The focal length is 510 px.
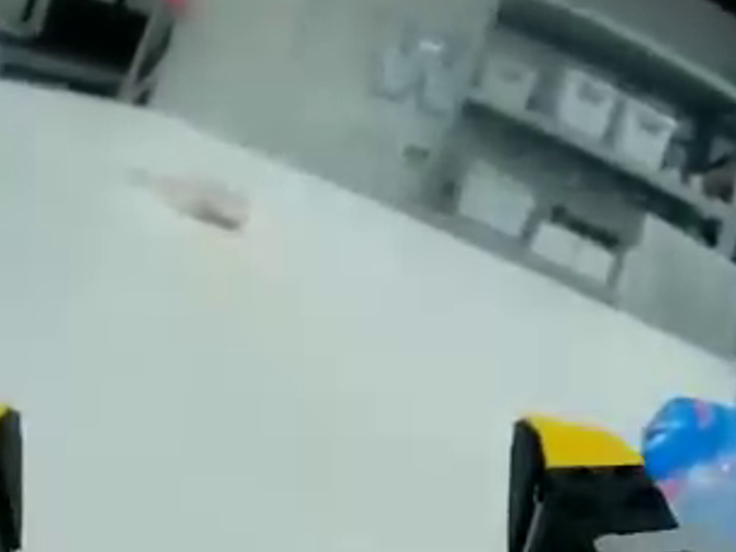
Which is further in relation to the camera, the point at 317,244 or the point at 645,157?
the point at 645,157

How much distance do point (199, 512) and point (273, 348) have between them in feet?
0.45

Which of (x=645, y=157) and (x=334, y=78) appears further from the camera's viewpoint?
(x=334, y=78)

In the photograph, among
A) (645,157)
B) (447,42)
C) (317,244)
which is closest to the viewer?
(317,244)

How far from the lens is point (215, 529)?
0.14 meters

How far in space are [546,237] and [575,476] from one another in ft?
8.77

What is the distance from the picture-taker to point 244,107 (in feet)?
9.12

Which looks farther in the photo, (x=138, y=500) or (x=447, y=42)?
(x=447, y=42)

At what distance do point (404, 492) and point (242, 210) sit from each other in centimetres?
32.9

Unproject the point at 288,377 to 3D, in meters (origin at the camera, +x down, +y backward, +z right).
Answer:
(0.051, -0.252, -0.038)

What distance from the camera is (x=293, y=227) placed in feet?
1.86

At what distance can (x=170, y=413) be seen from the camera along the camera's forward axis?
0.592 feet

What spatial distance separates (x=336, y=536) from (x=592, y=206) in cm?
309.3

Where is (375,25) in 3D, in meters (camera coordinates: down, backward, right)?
(-1.464, -2.770, 0.091)

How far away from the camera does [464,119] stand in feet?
9.31

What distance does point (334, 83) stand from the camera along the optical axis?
2847 millimetres

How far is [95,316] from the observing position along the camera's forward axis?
213mm

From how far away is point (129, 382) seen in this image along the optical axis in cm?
18.4

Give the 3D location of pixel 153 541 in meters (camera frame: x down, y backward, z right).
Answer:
(0.078, -0.122, -0.055)

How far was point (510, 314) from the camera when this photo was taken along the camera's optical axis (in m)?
0.62

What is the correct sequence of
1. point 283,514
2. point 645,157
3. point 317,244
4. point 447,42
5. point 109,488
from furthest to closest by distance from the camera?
point 447,42, point 645,157, point 317,244, point 283,514, point 109,488

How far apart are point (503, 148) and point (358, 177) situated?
87.7 cm
